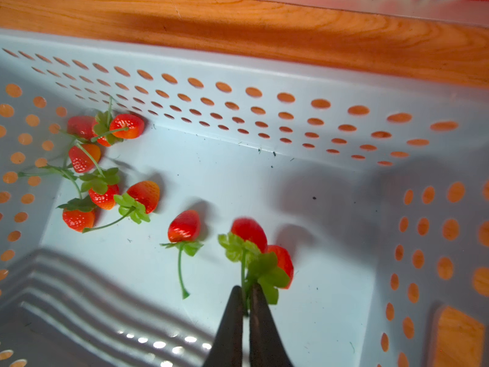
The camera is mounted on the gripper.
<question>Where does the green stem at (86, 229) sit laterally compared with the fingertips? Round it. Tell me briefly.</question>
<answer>From here, 13 centimeters to the left.</answer>
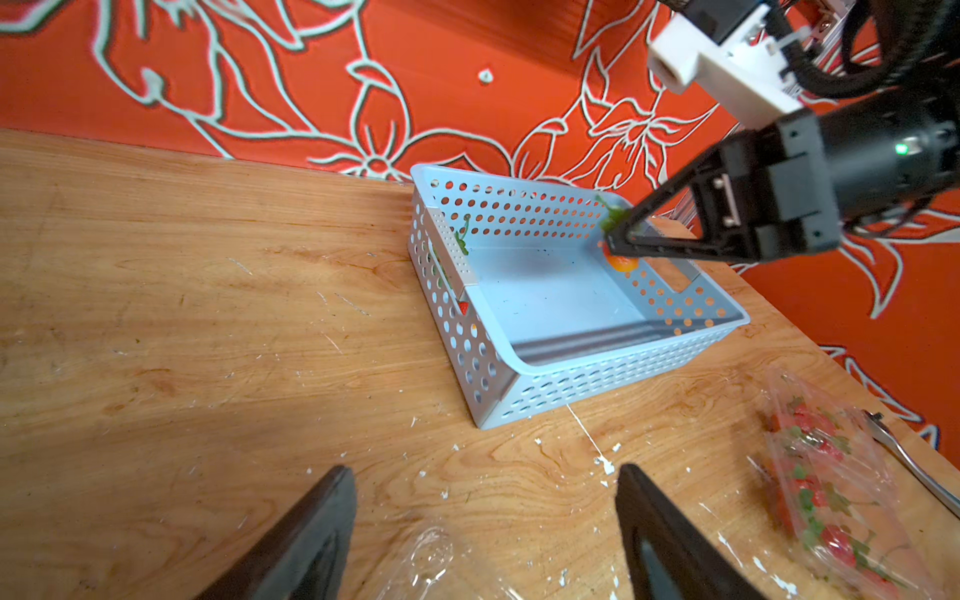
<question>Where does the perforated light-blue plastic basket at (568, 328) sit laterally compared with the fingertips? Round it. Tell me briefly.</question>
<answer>From here, 8 centimeters to the right.</answer>
